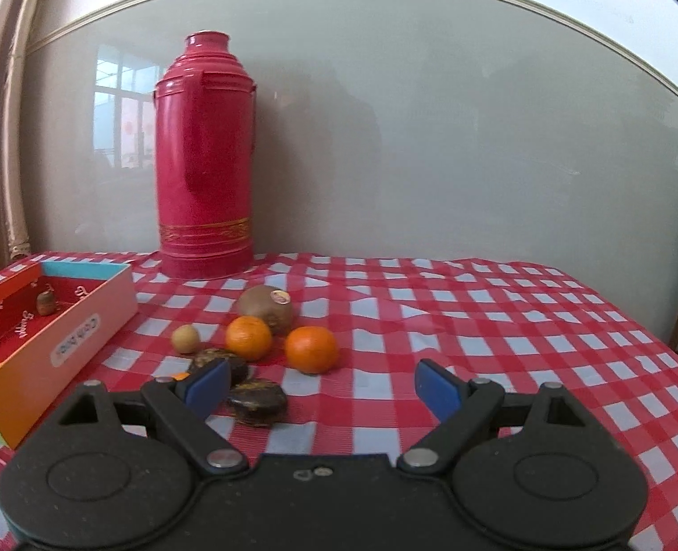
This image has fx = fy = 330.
Question: Judging from the image, how far is the small yellowish fruit located at (185,339) from the red-and-white checked cloth located at (488,339)? (Unit: millimetres)
Answer: Roughly 291 millimetres.

Question: What's the range from the camera to the kiwi located at (266,314)? (Unit: millimetres)
Answer: Roughly 290 millimetres.

Question: From the camera, how far is the small yellowish fruit located at (185,339)? (Unit: millimetres)
Answer: Roughly 258 millimetres.

Question: What's the depth of the red-and-white checked cloth located at (488,339) in this frame? (Unit: millimetres)
Answer: Roughly 313 millimetres.

Question: What distance separates the surface at (314,91) from the kiwi located at (266,314)? (Unit: millimetres)
Answer: Roughly 388 millimetres.

Question: distance from the surface at (406,94) to the surface at (209,344)? (Unit: millimetres)
Answer: Roughly 475 millimetres.

Question: which one closer to camera, the surface at (519,154) or the surface at (249,280)?
Answer: The surface at (249,280).

Question: Report the point-to-point distance between the surface at (249,280) and the surface at (225,273). (Unit: millimetres)
Answer: Roughly 40 millimetres.

